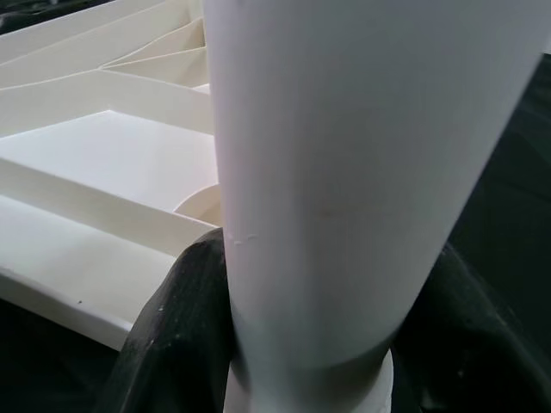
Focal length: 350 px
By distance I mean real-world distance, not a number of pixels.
* **the point at (x=303, y=306) → the point at (x=247, y=322) length:** 1.3 cm
* **the point at (x=303, y=306) camera range:** 5.6 cm
* **3D distance between the point at (x=390, y=324) and the point at (x=383, y=336):** 0.3 cm
* **the point at (x=480, y=75) z-depth:** 5.3 cm
* **distance the point at (x=287, y=358) to the point at (x=199, y=279):** 2.1 cm
* **sensor-to-point at (x=287, y=358) distance:** 6.2 cm
* **measured depth of the point at (x=247, y=322):** 6.3 cm
